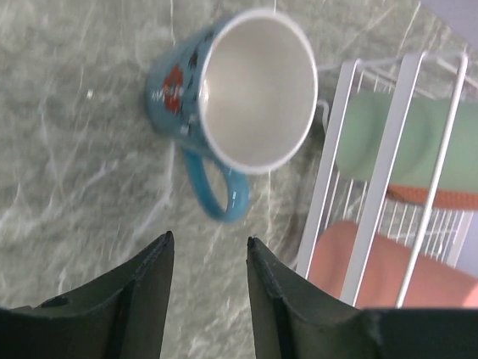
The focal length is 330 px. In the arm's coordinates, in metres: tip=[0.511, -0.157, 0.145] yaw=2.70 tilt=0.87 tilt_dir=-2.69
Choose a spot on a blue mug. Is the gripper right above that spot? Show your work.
Blue mug: at (229, 64)
Where the gripper would land: (116, 193)
Offset right in the image ≈ 0.057 m
Offset up in the image ≈ 0.088 m
Image right, in the arm's axes = (cos(yaw), sin(yaw)) = (cos(2.70), sin(2.70)) = (-0.904, 0.427)
Image up, in the arm's axes = (-sin(yaw), cos(yaw)) = (-0.427, -0.904)
Move = offset right × image right + offset up × image up = 0.057 × (-0.904, 0.427) + 0.088 × (-0.427, -0.904) = (-0.089, -0.055) m
New position = tip + move = (0.511, -0.157) + (-0.089, -0.055) = (0.422, -0.212) m
Distance to move = √((-0.089)² + (-0.055)²) = 0.105 m
Lined up (within 0.02 m)? 0.105 ≥ 0.02, so no
